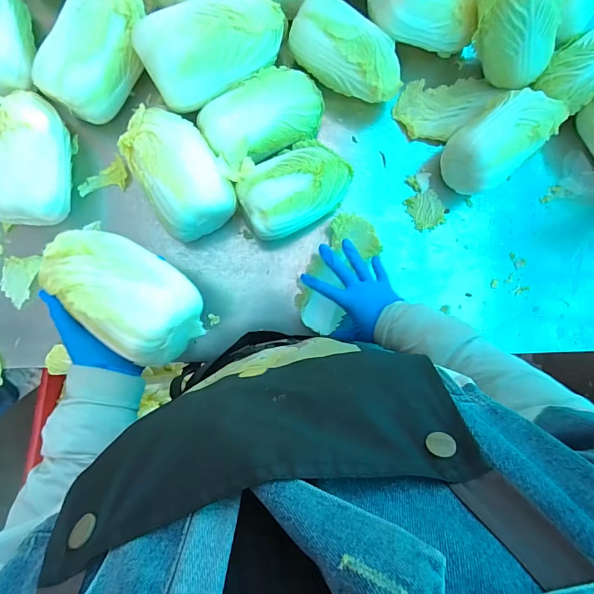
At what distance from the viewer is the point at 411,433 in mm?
212

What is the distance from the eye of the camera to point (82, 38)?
45.4 cm

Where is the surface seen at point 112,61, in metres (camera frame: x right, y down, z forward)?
(-0.231, -0.296, 0.470)

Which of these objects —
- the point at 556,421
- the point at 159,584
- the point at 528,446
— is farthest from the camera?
the point at 556,421

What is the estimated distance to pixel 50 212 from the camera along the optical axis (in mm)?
475

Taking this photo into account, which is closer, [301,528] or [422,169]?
[301,528]

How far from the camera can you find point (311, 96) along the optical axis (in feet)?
1.705

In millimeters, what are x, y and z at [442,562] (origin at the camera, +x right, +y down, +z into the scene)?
(56, 102, 144)

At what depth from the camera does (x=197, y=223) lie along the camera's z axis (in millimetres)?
468

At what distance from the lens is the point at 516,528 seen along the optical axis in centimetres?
16.7

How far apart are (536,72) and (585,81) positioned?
0.206 feet

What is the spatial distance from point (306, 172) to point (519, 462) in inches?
14.97

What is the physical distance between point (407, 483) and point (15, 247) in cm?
57.8

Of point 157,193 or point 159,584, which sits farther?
point 157,193

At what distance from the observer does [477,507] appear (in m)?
0.177

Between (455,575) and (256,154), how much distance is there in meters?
0.481

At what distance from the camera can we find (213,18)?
446 mm

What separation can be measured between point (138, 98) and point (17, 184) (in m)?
0.207

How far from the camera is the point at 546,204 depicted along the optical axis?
0.579 metres

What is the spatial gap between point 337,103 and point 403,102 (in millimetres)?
102

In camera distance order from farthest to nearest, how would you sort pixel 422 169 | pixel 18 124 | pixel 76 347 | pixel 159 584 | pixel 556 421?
pixel 422 169 → pixel 18 124 → pixel 76 347 → pixel 556 421 → pixel 159 584

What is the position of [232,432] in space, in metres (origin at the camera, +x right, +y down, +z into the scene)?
(-0.035, 0.074, 0.206)
